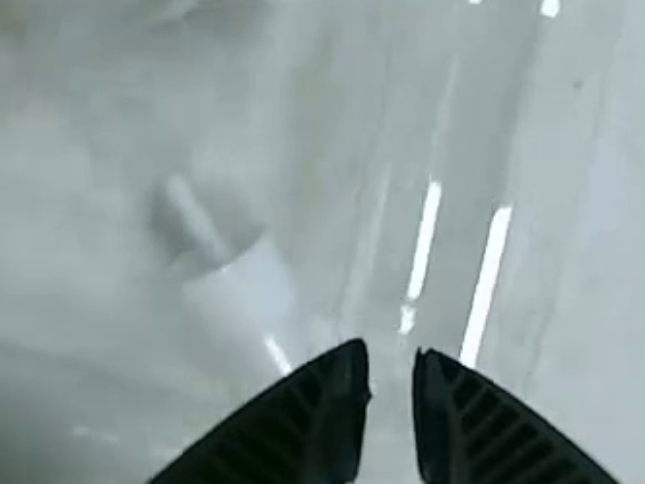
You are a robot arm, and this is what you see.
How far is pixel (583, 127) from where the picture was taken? Roughly 7.5 inches
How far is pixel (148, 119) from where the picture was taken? Roughly 7.7 inches
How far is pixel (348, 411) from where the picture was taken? Roughly 5.0 inches
